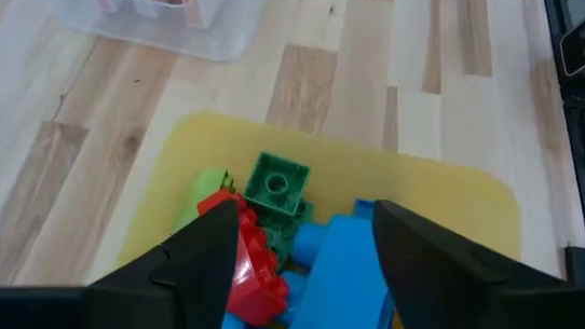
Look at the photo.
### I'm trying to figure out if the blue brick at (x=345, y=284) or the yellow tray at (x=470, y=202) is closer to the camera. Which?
The blue brick

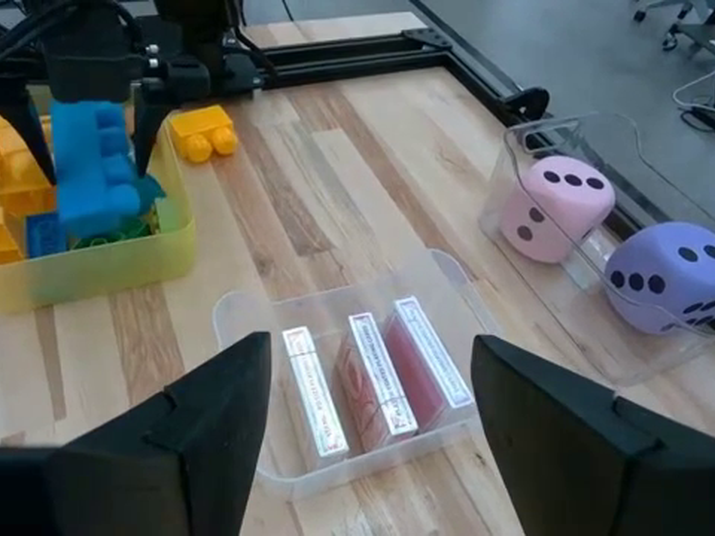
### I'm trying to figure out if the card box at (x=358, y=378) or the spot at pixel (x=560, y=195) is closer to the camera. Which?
The card box at (x=358, y=378)

